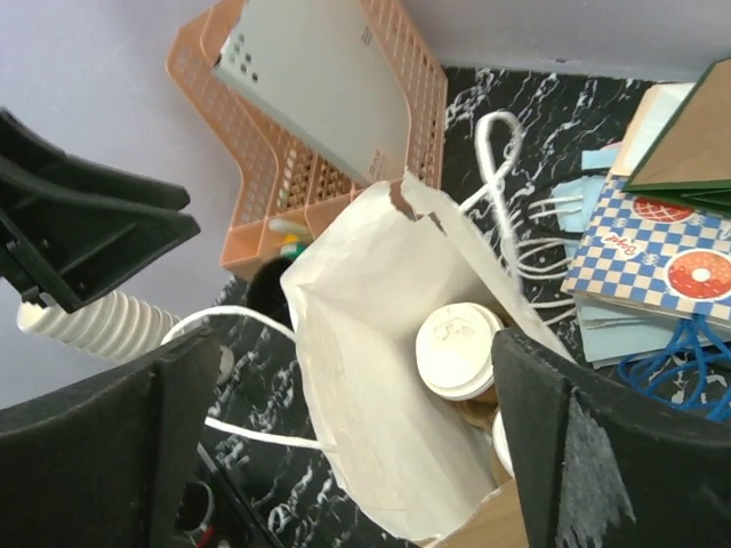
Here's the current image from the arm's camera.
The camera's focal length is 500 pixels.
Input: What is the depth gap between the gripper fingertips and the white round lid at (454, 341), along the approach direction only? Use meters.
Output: around 0.158 m
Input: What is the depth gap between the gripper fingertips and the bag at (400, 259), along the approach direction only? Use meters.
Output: around 0.191 m
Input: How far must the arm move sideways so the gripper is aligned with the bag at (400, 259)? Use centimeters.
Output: right 2.8 cm
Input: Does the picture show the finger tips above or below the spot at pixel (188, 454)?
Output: above
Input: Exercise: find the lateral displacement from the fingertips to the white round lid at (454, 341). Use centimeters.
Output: right 7.7 cm
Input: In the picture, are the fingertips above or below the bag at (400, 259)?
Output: below
